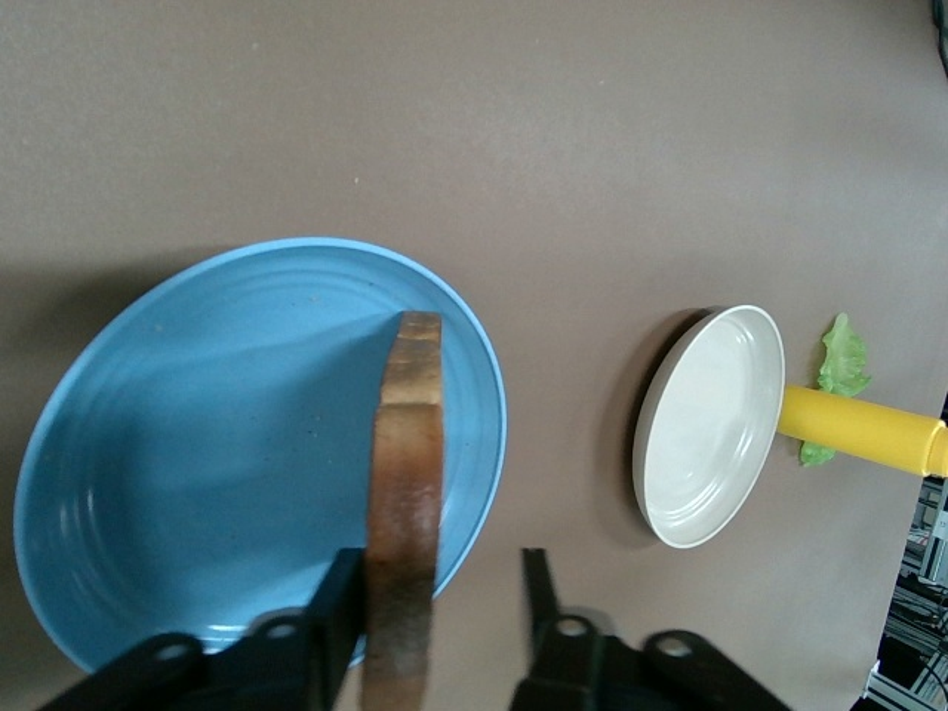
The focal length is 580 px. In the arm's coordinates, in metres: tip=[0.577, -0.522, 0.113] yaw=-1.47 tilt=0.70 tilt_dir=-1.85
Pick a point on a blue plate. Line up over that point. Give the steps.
Blue plate: at (193, 492)
Going straight down, the gripper lands at: (294, 445)
Offset right in the picture ≈ -0.042 m
Offset up in the picture ≈ -0.007 m
Picture right, in the arm's axes = (cos(yaw), sin(yaw)) = (cos(-1.47), sin(-1.47)) = (0.101, -0.995)
Picture up, in the arm's axes = (-sin(yaw), cos(yaw)) = (0.995, 0.101)
Move = offset right · picture right + offset up · picture up = -0.042 · (0.101, -0.995) + (-0.007) · (0.995, 0.101) = (-0.011, 0.041) m
Goal = tip + move = (0.577, -0.522) + (-0.011, 0.041) = (0.566, -0.481) m
Length of the move = √((-0.011)² + 0.041²) = 0.042 m
Already lined up (within 0.02 m)? 0.042 ≥ 0.02, so no
